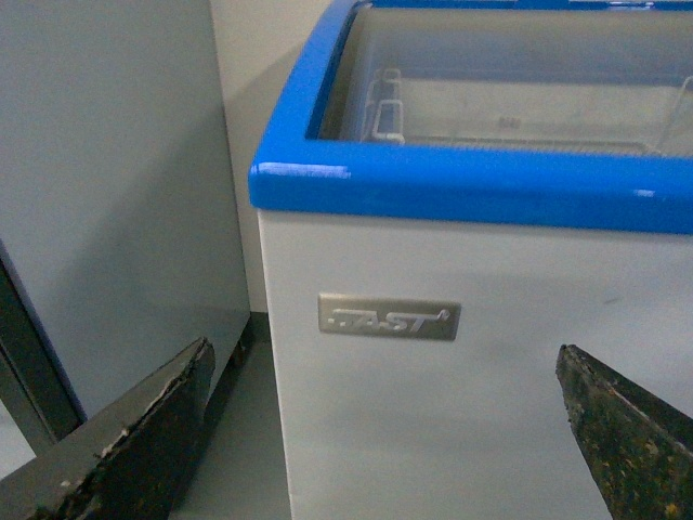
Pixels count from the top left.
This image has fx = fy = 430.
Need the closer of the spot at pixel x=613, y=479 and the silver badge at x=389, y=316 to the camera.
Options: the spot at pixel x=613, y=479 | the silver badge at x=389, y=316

the spot at pixel x=613, y=479

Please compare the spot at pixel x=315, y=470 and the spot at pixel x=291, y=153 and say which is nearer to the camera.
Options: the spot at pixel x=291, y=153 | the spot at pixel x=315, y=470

the spot at pixel x=291, y=153

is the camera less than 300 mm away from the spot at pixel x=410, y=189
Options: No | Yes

Yes

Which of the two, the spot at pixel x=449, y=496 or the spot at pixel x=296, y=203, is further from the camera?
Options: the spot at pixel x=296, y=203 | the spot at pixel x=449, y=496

the spot at pixel x=449, y=496

